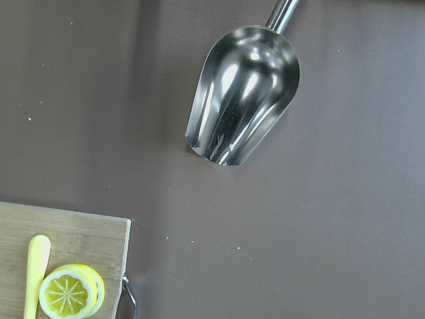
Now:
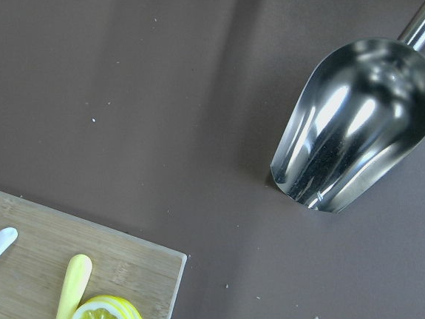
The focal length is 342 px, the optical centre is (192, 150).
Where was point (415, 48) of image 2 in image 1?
[278, 32]
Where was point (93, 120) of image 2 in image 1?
[29, 119]
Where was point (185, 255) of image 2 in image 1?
[128, 219]
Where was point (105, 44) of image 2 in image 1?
[29, 49]
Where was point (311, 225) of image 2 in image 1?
[225, 177]
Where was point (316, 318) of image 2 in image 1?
[238, 248]
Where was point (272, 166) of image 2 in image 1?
[187, 136]
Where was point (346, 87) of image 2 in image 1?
[235, 65]
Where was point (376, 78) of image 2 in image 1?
[256, 56]
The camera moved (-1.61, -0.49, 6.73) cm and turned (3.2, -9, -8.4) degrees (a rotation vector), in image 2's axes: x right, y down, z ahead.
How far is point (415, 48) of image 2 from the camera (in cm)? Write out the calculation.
Same point in image 1: (278, 32)
Lens distortion: small
Without the rotation = (278, 32) rotated by (-3.2, 9, 8.4) degrees = (352, 65)
Parallax in x = 352 - 415 = -63 px
Pixels from centre = 352 - 192 = 160 px
Depth = (focal length * move right - pixels from centre * move ahead) / parallax = (342 * (-1.61) - 160 * 6.73) / (-63) = (-550.62 - 1076.8) / (-63) = -1627.42 / (-63) = 25.8 cm
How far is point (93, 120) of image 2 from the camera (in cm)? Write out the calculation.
Same point in image 1: (29, 119)
Lens distortion: small
Without the rotation = (29, 119) rotated by (-3.2, 9, 8.4) degrees = (96, 121)
Parallax in x = 96 - 93 = 3 px, too small to triangulate
Depth ~ 34.9 cm
